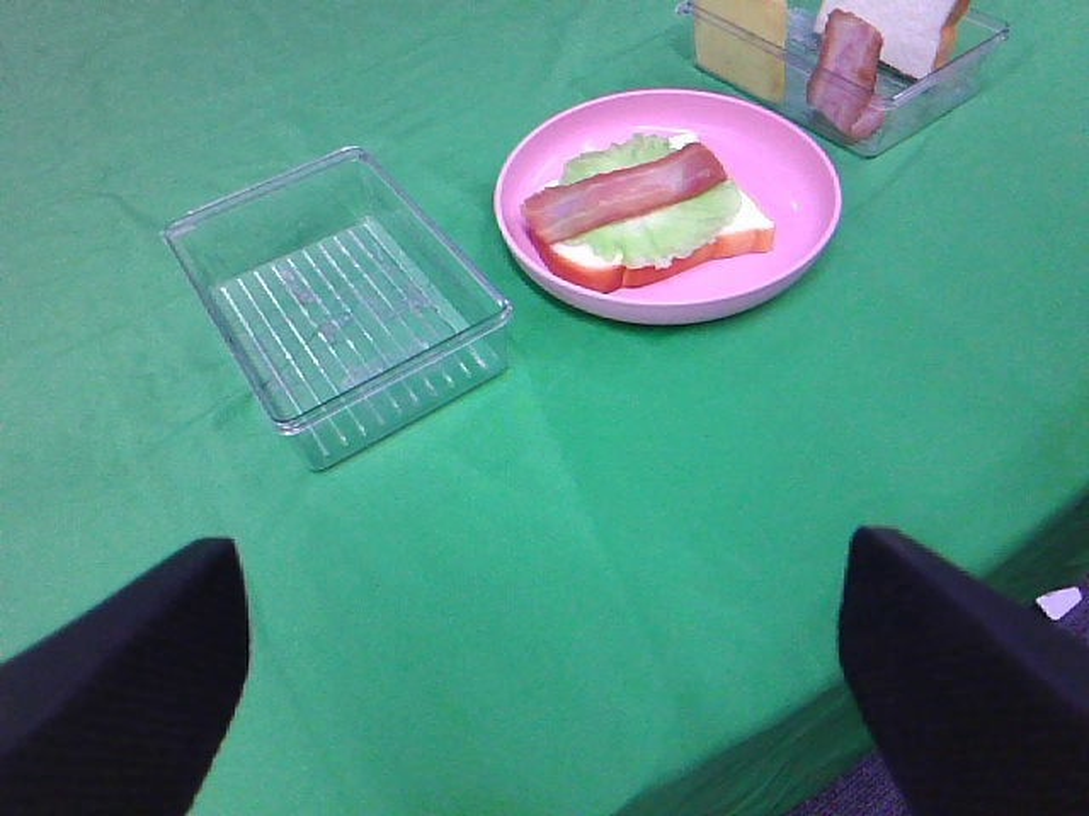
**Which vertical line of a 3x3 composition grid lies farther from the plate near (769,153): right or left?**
left

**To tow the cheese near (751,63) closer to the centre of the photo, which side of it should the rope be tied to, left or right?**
left

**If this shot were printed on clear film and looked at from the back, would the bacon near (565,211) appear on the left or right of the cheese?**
right

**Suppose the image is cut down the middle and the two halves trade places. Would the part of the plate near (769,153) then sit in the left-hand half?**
yes

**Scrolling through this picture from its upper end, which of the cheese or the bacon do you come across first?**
the cheese

